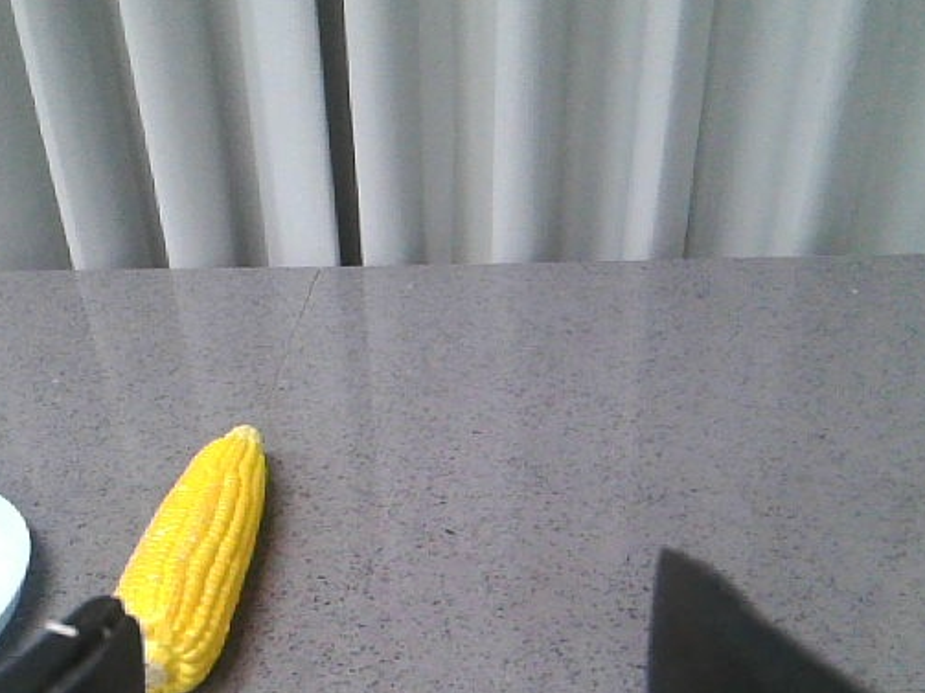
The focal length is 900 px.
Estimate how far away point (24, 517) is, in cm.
49.6
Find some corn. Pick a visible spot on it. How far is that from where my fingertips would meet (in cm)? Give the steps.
Where the fingertips would meet: at (407, 655), depth ≈ 11.7 cm
Corn: at (179, 585), depth ≈ 37.2 cm
Forward = object depth − fingertip depth = 37.2 − 11.7 = 25.5 cm
Right of the fingertips ≈ -8.7 cm
Down from the fingertips ≈ 4.1 cm
Distance = √(forward² + right² + down²) = √(25.5² + (-8.7)² + 4.1²) = 27.3 cm
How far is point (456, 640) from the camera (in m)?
0.400
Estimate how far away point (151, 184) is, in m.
0.795
